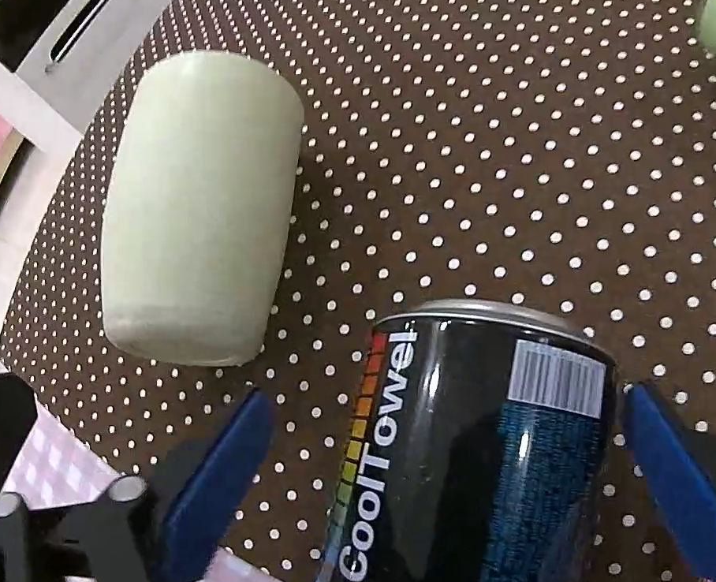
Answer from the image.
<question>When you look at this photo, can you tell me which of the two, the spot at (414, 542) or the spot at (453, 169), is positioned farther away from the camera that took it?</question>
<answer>spot at (453, 169)</answer>
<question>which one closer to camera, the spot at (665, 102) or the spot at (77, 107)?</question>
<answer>spot at (665, 102)</answer>
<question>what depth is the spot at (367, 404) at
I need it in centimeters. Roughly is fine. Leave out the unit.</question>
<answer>11</answer>
